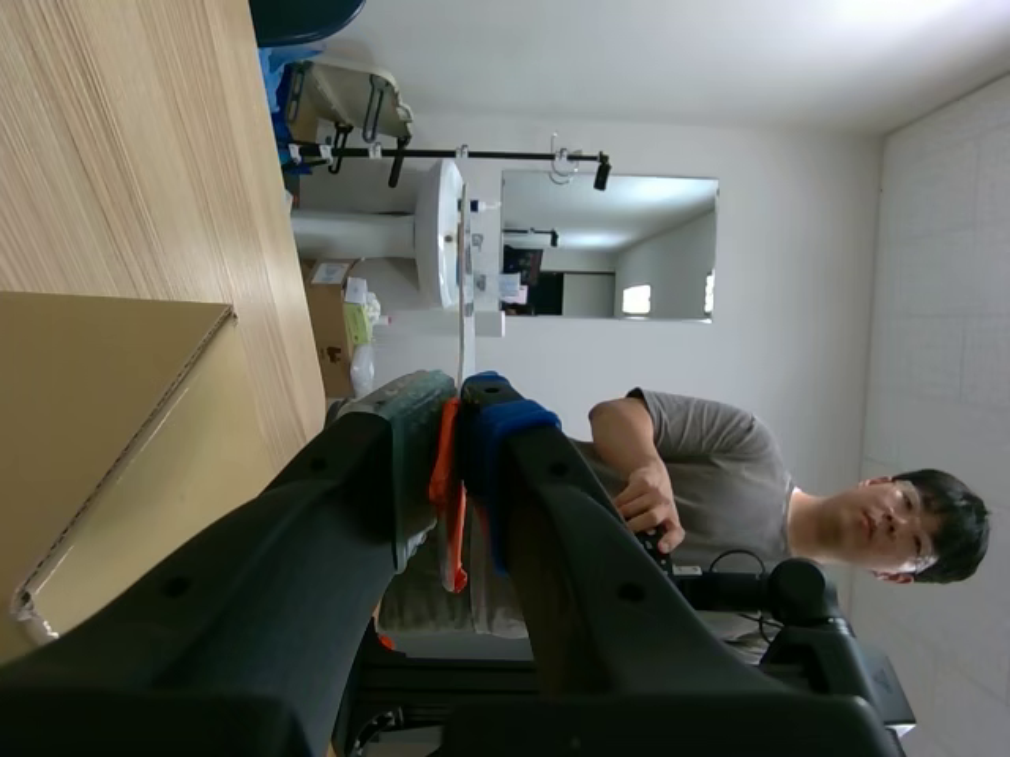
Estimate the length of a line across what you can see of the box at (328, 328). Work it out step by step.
Actual span ≈ 48.9 cm
Endpoints: (328, 261), (328, 398)
Span in the image = 398 − 261 = 137 px
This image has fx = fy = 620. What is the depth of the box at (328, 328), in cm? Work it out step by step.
Depth = focal length × actual span ÷ span in the image = 620 × 48.9 ÷ 137 = 221.3 cm
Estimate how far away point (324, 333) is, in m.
2.078
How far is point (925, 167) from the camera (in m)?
2.211
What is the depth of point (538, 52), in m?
1.861
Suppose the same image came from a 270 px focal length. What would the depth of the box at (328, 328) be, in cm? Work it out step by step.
Depth = focal length × actual span ÷ span in the image = 270 × 48.9 ÷ 137 = 96.4 cm
